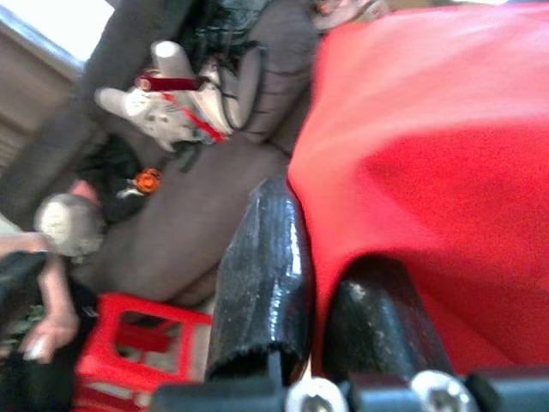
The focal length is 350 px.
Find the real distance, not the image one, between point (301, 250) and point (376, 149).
Roughly 0.9 inches in a straight line.

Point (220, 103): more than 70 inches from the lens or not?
no

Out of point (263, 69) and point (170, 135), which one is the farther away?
It's point (170, 135).

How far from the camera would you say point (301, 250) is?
Somewhere near 2.4 inches.

